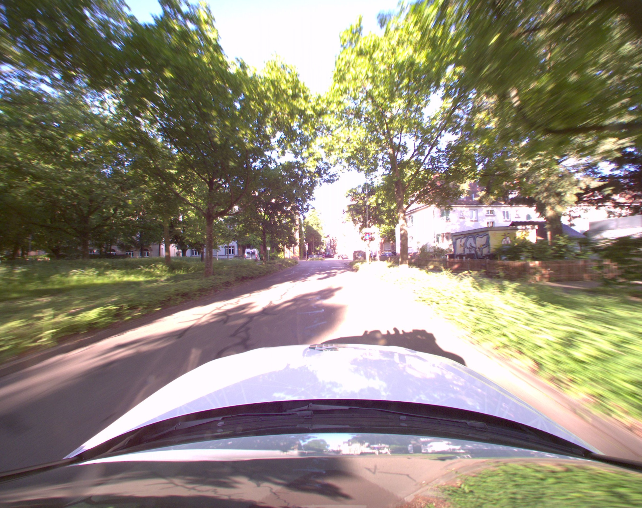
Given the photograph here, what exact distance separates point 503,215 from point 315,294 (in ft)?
100

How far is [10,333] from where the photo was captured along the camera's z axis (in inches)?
153

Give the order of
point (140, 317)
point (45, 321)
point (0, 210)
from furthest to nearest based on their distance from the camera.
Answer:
1. point (0, 210)
2. point (140, 317)
3. point (45, 321)

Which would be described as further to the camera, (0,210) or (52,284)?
(0,210)

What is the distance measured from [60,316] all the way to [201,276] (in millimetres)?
7016

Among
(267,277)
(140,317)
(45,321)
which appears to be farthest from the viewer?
(267,277)

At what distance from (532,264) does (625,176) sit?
14976 mm

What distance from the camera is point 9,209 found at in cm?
1643

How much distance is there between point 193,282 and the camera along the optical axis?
9.06m

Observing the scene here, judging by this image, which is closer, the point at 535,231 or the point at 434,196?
the point at 434,196

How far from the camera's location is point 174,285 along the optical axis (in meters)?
8.47

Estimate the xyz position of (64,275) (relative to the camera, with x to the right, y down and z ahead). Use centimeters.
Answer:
(-1219, 108, 1121)

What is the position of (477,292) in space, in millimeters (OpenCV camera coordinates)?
(3411, 888, 5378)

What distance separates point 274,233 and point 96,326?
61.9 ft

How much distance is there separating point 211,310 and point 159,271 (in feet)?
35.2

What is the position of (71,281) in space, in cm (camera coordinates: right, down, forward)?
(-1143, 126, 1081)

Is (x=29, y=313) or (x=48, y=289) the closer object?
(x=29, y=313)

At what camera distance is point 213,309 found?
7.28 metres

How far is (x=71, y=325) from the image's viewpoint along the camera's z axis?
4.59 meters

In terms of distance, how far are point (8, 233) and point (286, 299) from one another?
84.2 ft

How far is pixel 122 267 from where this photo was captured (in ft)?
52.8

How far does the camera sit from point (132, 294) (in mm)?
6614

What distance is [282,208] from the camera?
22.3m
